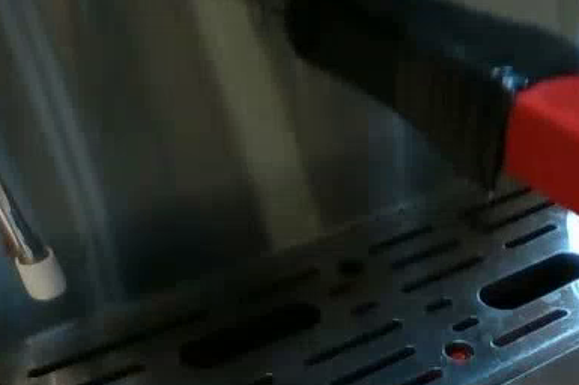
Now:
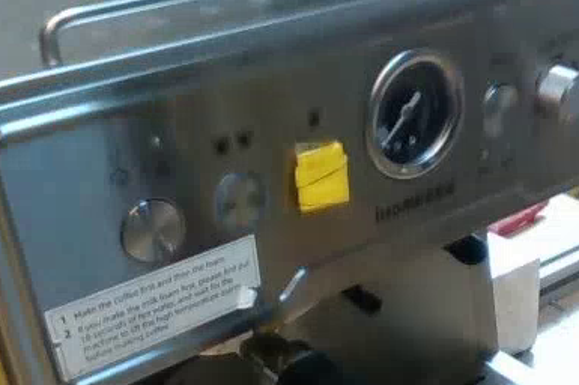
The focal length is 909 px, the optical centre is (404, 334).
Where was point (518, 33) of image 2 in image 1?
out of view
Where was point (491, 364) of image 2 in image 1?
hidden
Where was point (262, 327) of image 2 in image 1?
out of view
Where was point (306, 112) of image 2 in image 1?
out of view
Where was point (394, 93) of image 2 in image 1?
out of view
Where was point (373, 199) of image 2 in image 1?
out of view
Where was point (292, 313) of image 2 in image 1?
out of view
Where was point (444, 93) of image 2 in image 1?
out of view
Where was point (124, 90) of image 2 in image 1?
out of view
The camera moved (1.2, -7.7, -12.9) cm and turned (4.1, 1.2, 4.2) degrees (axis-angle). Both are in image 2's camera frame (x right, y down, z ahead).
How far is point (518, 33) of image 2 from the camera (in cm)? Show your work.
Match in image 1: out of view, so can't triangulate
Depth by eye ~ 34.0 cm
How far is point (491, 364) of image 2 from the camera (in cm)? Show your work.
Match in image 1: hidden, so can't triangulate
Depth by eye ~ 57.8 cm
